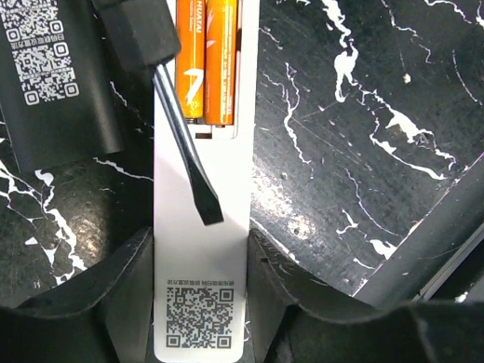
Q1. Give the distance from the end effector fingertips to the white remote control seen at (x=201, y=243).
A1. 1.7 centimeters

